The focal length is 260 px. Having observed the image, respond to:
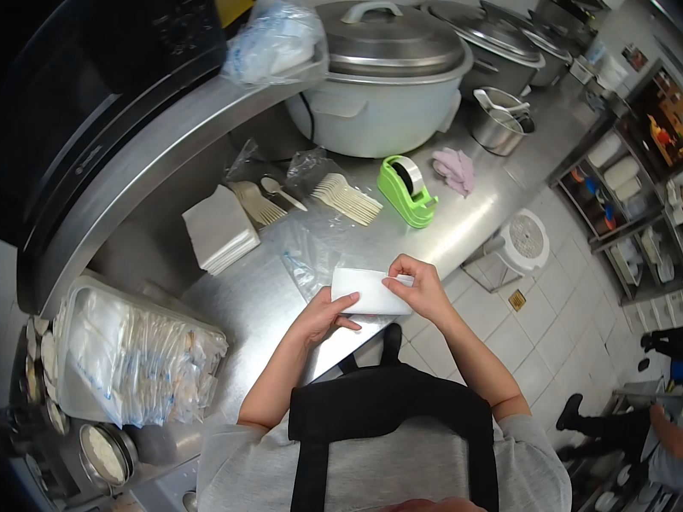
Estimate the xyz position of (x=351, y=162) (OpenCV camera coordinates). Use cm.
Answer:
(2.0, -22.1, 59.4)

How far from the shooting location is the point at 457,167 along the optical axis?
0.562m

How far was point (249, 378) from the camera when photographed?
1.570 feet

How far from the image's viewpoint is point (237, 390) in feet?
1.542

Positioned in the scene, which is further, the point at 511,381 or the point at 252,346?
the point at 252,346

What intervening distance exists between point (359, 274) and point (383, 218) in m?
0.206

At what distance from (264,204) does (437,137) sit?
0.487 m

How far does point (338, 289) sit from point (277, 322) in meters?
0.185

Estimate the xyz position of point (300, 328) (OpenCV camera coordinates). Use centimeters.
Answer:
(-6.1, 10.7, 37.8)

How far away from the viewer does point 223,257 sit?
20.07 inches

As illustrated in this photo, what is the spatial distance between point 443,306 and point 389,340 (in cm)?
91.5

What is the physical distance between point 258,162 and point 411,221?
39.1 cm

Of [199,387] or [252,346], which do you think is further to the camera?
[252,346]

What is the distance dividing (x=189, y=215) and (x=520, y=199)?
1803 mm

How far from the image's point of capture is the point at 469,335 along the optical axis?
34.0cm

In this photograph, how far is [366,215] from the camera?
561 millimetres

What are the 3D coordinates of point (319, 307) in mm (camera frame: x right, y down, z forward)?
(-33, 76, 386)

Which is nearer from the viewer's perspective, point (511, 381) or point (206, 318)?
point (511, 381)

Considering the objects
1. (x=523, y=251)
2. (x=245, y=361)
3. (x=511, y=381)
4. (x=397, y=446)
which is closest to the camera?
(x=397, y=446)

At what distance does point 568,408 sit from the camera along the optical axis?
100.1cm

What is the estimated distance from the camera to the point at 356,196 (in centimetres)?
56.7

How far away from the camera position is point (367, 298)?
397 mm

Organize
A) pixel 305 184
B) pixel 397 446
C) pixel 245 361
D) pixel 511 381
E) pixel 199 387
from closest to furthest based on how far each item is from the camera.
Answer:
pixel 397 446 < pixel 511 381 < pixel 199 387 < pixel 245 361 < pixel 305 184
